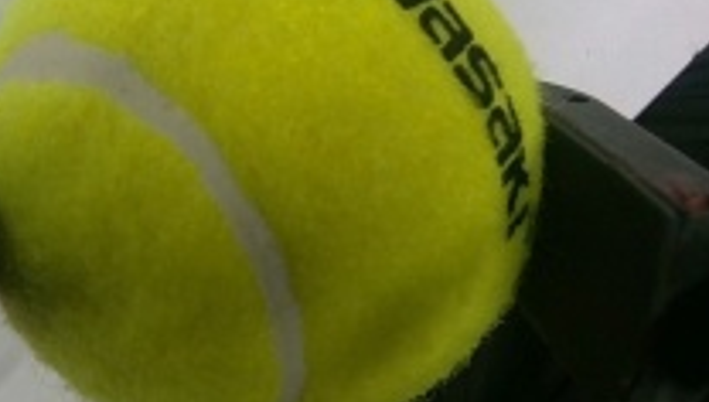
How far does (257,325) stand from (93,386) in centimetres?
2.6

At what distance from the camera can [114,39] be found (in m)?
0.079

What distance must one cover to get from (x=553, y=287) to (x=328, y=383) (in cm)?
3.2

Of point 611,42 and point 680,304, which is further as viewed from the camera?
point 611,42

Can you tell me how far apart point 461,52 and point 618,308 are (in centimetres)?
3.4

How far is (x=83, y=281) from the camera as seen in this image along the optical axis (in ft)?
0.285

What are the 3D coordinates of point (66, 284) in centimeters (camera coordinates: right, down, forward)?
(-3.6, 1.1, 8.8)

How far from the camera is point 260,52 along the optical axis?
0.253 ft

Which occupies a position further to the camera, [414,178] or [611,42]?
[611,42]

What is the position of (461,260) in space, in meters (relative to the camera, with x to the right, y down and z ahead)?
(0.012, 0.007, 0.092)

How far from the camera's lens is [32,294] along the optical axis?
90 millimetres

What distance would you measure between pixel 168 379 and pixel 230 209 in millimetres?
26

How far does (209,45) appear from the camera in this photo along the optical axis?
0.253ft

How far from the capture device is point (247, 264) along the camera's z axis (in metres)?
0.084

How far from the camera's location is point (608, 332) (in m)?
0.094

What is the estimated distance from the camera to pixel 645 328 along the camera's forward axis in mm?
88
